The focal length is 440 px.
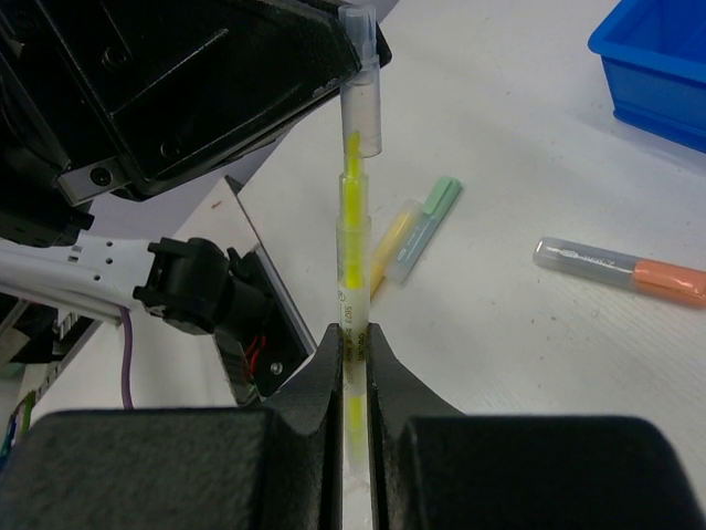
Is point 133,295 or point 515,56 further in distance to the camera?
point 515,56

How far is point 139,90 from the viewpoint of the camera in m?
0.132

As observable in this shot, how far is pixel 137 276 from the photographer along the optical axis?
0.411 metres

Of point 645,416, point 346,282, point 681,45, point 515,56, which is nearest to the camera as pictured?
point 346,282

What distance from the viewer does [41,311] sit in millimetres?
1418

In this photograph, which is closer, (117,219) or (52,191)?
(52,191)

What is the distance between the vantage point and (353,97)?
0.101m

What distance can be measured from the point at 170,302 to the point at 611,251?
1.233 ft

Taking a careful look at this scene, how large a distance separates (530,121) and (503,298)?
177 millimetres

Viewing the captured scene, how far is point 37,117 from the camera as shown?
13.3 centimetres

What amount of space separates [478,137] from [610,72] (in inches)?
5.50

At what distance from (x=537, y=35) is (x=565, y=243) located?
246mm

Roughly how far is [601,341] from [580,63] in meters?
0.263

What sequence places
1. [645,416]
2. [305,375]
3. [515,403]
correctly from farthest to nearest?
1. [515,403]
2. [645,416]
3. [305,375]

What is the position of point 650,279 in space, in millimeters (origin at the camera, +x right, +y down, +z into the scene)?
(198, 10, 283)

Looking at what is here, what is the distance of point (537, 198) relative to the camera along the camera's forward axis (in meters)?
0.373

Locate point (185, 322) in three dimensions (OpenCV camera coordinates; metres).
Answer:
(-0.164, 0.056, 0.425)

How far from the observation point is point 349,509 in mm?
363

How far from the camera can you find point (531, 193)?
379 millimetres

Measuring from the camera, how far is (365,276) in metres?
0.122

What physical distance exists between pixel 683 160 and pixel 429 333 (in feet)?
0.772

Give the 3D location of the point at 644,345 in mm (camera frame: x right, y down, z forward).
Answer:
(196, 54, 284)

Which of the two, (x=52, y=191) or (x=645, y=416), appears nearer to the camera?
(x=52, y=191)
